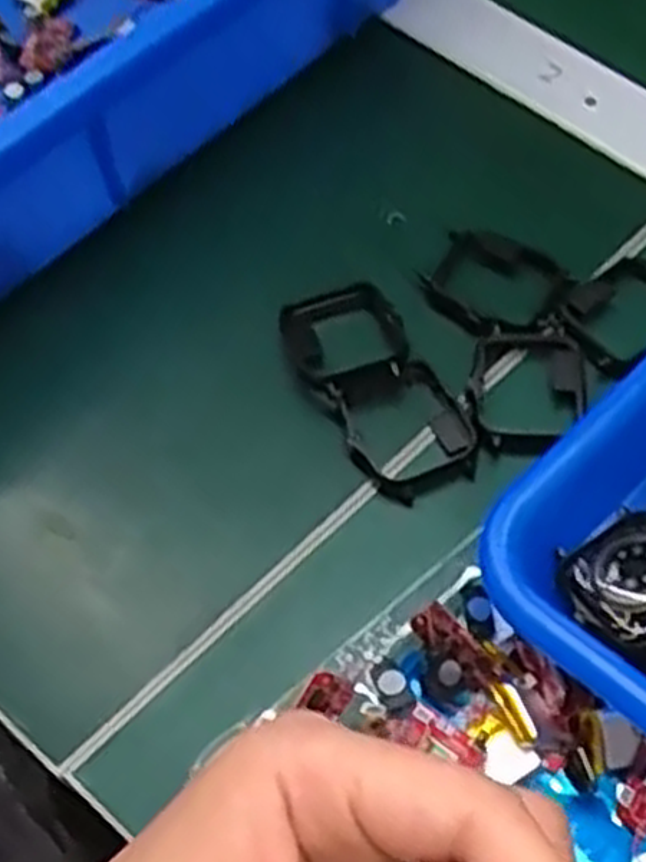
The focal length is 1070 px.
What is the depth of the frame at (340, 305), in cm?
35.4
